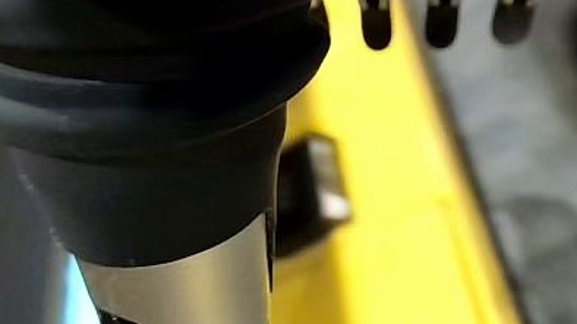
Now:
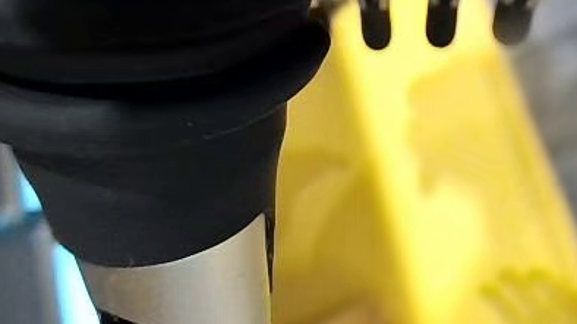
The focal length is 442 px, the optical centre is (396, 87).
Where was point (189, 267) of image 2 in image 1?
on the gripper
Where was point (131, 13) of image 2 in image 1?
on the gripper
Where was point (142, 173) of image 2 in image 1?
on the gripper
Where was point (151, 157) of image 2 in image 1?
on the gripper
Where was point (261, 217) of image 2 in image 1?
on the gripper
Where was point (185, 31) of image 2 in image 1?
on the gripper
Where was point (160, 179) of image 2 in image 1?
on the gripper
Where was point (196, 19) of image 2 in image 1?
on the gripper
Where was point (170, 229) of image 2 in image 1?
on the gripper
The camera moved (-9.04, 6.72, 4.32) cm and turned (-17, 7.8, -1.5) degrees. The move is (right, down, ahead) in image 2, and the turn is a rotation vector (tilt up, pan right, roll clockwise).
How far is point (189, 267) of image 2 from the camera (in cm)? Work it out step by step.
Same point in image 1: it moves with the camera, so can't triangulate
Estimated depth ≈ 7.9 cm
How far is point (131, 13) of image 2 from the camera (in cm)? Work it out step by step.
Same point in image 1: it moves with the camera, so can't triangulate
Estimated depth ≈ 5.0 cm
